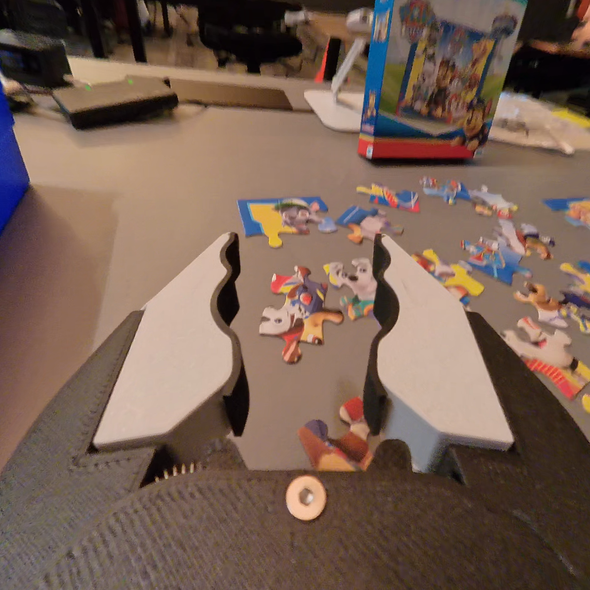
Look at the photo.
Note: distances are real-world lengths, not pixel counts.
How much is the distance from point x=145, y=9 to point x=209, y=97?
384.2 cm

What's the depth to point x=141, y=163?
35.4 cm

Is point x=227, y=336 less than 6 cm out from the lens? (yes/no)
No

